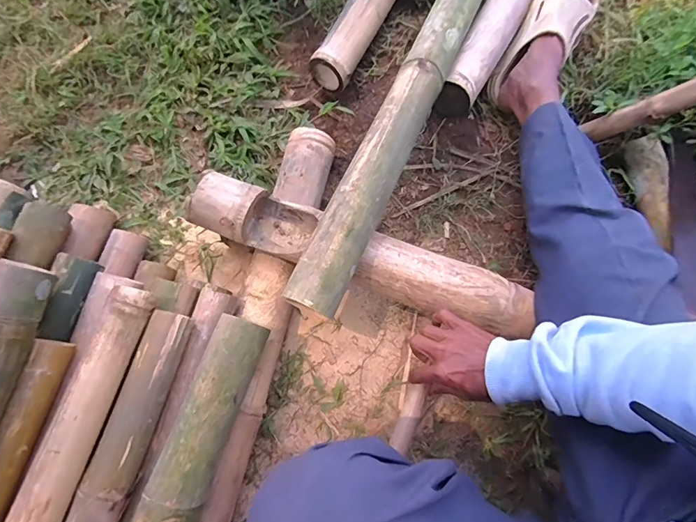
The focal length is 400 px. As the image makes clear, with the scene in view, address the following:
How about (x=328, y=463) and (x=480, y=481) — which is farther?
(x=480, y=481)

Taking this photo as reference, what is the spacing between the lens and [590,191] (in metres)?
0.568

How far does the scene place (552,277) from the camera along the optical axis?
0.557 metres

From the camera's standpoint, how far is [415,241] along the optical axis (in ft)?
2.470

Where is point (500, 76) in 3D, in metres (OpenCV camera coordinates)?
(0.293, -0.356, 0.751)

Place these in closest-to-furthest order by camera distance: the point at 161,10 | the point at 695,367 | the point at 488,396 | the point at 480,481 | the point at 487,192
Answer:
the point at 695,367 → the point at 488,396 → the point at 480,481 → the point at 487,192 → the point at 161,10

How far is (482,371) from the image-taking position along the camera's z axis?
45.9cm

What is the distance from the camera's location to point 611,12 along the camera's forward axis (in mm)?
761

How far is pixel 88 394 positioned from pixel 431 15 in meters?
0.735

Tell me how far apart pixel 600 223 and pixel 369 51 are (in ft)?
1.883

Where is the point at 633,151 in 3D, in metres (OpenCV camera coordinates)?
(0.529, -0.203, 0.721)

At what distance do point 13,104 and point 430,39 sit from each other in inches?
32.21

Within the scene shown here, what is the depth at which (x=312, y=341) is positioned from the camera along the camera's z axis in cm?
68.7

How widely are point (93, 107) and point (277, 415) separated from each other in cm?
72.4

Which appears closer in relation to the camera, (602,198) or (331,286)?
(331,286)

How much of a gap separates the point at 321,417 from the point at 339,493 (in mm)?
419

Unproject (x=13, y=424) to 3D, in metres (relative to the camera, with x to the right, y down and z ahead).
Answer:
(-0.373, 0.182, 0.453)

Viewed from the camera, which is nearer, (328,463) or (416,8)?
(328,463)

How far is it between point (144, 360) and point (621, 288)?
0.596 m

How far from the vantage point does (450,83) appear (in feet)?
2.163

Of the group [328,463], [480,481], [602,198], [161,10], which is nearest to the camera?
[328,463]

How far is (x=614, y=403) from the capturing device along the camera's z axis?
1.167ft

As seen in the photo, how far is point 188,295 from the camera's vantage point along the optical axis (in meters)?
0.591
